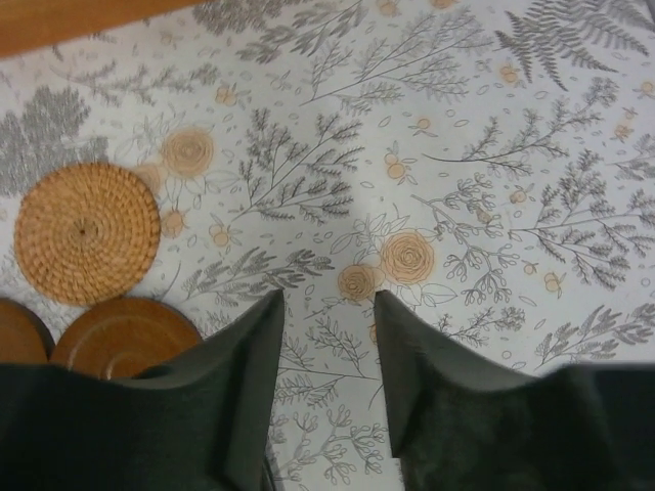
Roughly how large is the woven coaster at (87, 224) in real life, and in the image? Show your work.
Physical size ≈ 10.6 cm
Edge pixels: (14, 234), (159, 234)
Apparent size = 159 − 14 = 145 px
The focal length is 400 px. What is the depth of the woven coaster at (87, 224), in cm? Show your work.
Distance from the camera = focal length × physical size ÷ apparent size = 400 × 10.6 ÷ 145 = 29.2 cm
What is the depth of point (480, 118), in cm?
30.4
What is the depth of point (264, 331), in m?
0.10
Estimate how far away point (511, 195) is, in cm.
29.8
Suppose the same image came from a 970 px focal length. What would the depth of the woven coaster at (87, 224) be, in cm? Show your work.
Distance from the camera = focal length × physical size ÷ apparent size = 970 × 10.6 ÷ 145 = 70.9 cm
